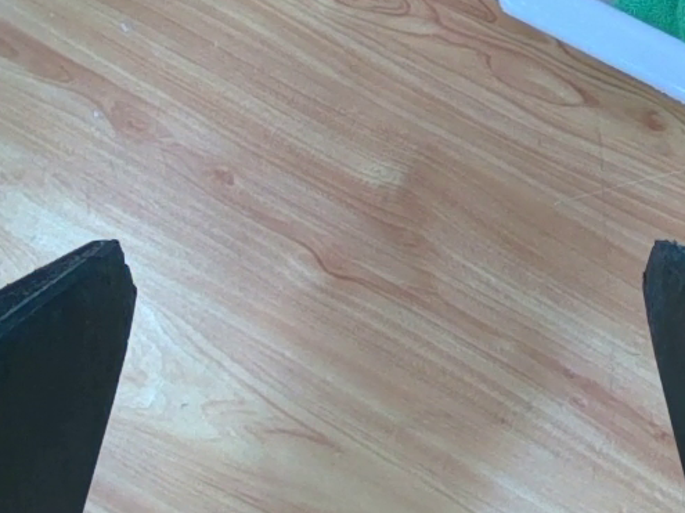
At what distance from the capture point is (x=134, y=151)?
1.265ft

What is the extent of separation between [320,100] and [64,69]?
0.114m

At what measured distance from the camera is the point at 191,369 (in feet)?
1.238

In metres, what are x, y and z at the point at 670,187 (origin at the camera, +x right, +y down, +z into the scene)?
(0.137, -0.029, 0.364)

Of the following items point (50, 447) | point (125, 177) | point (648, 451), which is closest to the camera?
point (50, 447)

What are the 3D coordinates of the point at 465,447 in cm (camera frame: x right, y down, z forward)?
(5.0, 7.6, 36.5)

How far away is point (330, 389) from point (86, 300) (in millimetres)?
247

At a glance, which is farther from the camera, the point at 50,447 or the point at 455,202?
the point at 455,202

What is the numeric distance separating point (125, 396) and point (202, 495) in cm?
5.1

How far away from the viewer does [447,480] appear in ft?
1.196

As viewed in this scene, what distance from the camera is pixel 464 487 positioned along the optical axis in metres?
0.364

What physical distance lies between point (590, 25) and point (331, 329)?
167mm

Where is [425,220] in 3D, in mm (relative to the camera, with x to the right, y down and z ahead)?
(35, -16, 372)

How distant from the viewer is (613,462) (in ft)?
1.178

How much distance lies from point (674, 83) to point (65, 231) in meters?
0.254

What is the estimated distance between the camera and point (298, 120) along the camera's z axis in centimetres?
38.0

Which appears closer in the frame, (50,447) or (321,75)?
(50,447)

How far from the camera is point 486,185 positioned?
37.1cm

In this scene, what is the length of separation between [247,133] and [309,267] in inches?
2.50

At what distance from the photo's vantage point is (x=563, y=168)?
0.368 m

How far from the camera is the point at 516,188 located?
37.0 centimetres

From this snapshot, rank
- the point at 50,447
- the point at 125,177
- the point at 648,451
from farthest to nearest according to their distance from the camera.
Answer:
the point at 125,177 → the point at 648,451 → the point at 50,447
